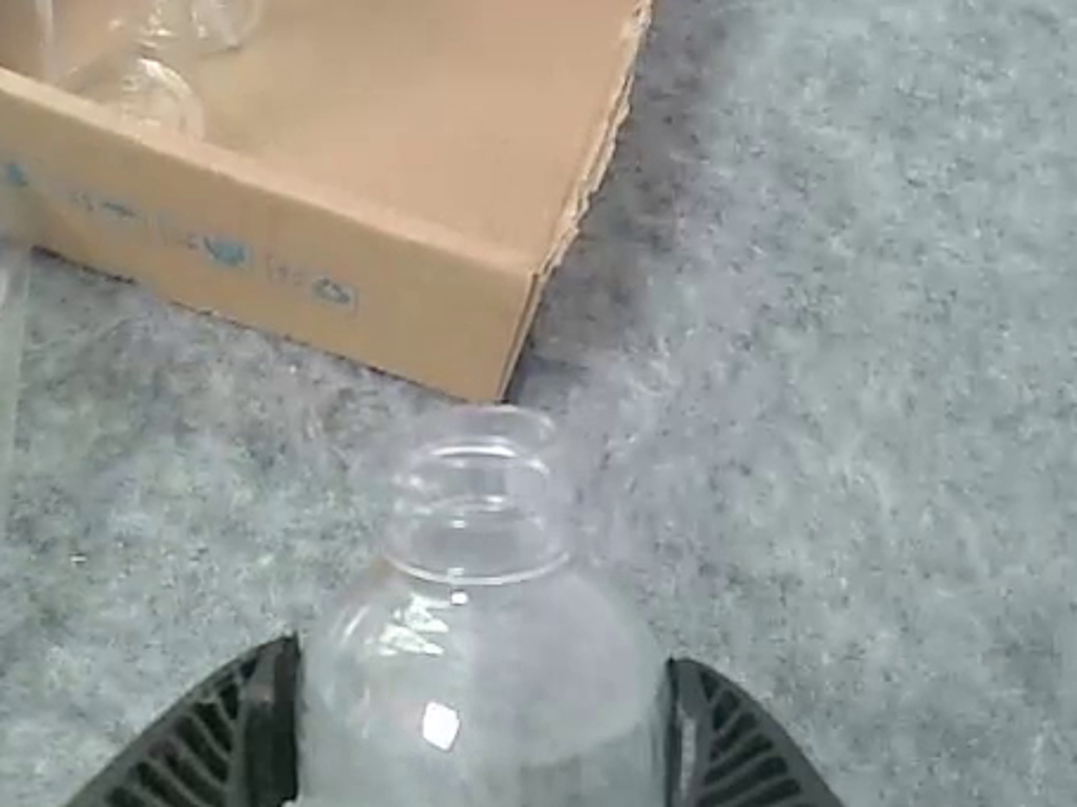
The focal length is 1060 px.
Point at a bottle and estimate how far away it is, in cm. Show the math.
Pixel: (484, 746)
Endpoints: (301, 743), (663, 743)
Apparent span = 663 − 301 = 362 px
Actual span ≈ 4.5 cm
Distance = focal length × actual span / apparent span = 1060 × 4.5 / 362 = 13.2 cm
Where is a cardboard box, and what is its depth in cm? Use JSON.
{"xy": [436, 86], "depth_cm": 28.3}
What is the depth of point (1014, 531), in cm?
24.2
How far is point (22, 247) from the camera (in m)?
0.241
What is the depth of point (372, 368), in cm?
24.6
